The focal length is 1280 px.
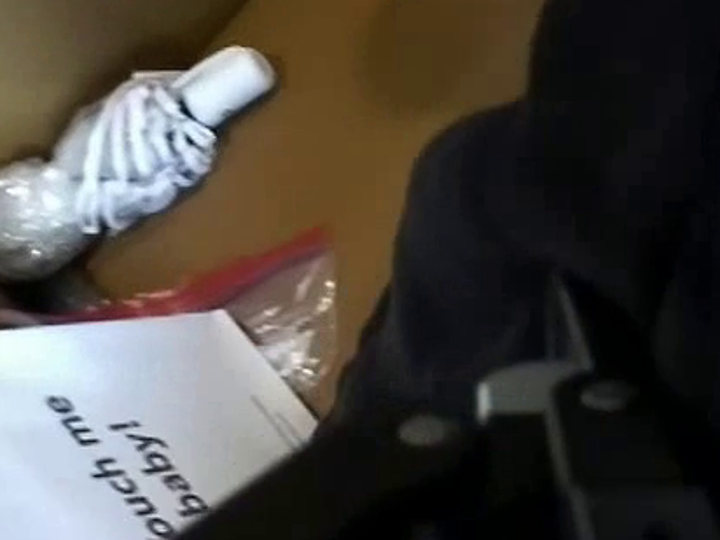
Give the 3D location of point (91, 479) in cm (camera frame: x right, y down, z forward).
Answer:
(-14.1, 11.0, 69.1)

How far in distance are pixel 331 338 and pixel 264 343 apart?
0.050m

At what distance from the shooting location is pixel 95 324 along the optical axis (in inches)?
31.48

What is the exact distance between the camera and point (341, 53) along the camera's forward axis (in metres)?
0.959

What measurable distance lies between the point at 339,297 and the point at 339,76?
189mm

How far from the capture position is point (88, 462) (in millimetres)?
702

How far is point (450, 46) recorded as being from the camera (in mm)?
913

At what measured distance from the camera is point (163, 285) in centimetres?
94.6

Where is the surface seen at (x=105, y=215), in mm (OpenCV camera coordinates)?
(-186, -40, 956)

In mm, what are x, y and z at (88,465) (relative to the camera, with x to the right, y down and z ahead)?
(-144, 104, 699)

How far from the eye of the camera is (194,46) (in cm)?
106.1

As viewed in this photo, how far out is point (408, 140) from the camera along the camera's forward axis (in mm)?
890

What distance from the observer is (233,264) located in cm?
90.4

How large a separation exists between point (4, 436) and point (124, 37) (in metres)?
0.425

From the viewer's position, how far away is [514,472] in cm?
12.4
